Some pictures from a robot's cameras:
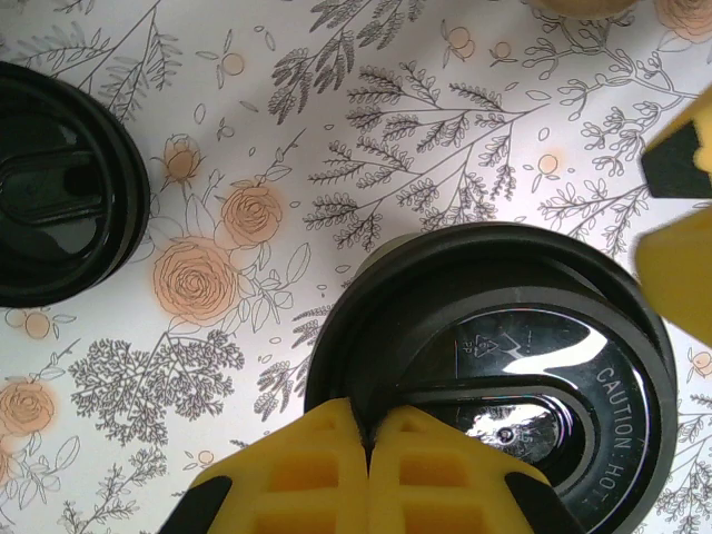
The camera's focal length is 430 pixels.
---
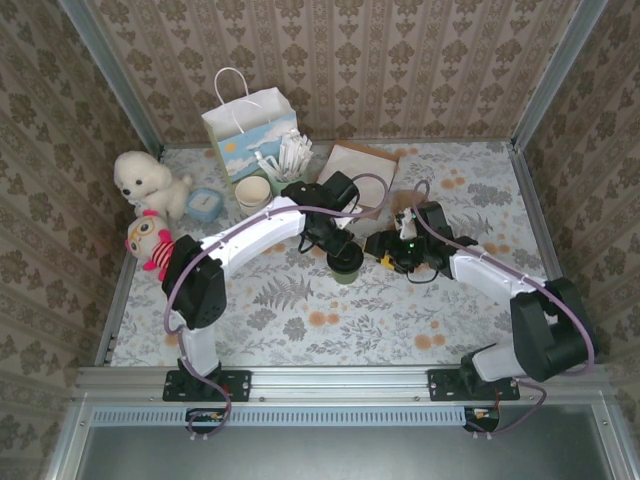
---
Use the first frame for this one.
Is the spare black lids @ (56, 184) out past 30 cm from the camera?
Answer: No.
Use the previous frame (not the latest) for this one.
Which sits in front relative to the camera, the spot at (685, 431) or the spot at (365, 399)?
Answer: The spot at (365, 399).
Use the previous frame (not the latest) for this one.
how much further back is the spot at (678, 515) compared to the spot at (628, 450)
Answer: 13.8 cm.
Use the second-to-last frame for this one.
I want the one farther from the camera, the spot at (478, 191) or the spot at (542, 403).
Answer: The spot at (478, 191).
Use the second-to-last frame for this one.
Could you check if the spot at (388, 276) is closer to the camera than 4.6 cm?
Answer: No.
